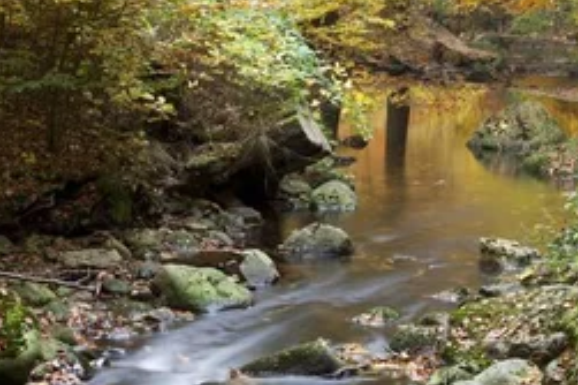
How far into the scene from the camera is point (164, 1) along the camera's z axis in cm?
1292

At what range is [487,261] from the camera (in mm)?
14767

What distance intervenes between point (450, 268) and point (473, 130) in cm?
1490

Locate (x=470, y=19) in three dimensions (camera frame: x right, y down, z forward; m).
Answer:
(7.30, -6.97, 42.88)

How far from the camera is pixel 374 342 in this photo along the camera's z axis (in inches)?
449

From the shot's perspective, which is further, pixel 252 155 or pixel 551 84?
pixel 551 84

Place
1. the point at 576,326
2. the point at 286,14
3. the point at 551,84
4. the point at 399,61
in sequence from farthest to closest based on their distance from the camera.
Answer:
the point at 551,84 > the point at 399,61 > the point at 286,14 > the point at 576,326

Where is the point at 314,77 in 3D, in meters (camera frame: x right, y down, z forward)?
(0.36, -1.67, 15.27)

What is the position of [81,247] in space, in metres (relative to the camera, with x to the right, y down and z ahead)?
(-2.73, 0.73, 13.75)

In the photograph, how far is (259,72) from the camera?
550 inches

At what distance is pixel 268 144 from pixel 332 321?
5.99 meters

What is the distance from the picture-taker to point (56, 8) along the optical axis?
12.9m

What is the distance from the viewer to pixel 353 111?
684 inches

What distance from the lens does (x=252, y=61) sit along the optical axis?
46.5 feet

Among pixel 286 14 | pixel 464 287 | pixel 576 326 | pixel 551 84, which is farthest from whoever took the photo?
pixel 551 84

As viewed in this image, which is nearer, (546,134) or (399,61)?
(546,134)

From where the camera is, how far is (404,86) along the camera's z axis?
2864 centimetres

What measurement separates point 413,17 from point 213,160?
12.1 m

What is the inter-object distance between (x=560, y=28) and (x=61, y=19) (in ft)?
106

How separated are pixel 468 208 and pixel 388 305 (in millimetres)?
6329

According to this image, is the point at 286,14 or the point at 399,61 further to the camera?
the point at 399,61

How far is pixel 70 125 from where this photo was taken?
14.1m

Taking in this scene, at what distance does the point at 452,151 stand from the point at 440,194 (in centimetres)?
632
